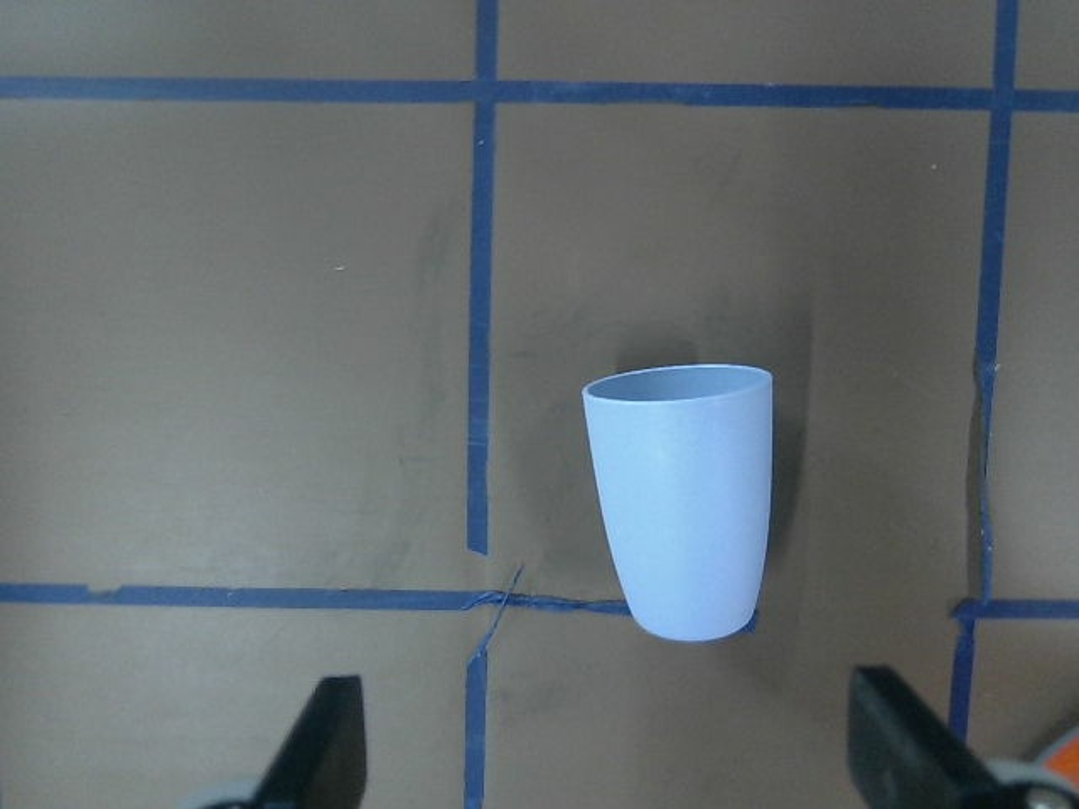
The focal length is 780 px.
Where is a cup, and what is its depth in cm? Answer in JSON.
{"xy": [680, 433], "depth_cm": 29.7}
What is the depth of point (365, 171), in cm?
35.9
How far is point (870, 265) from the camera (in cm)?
36.1
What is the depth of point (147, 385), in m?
0.368
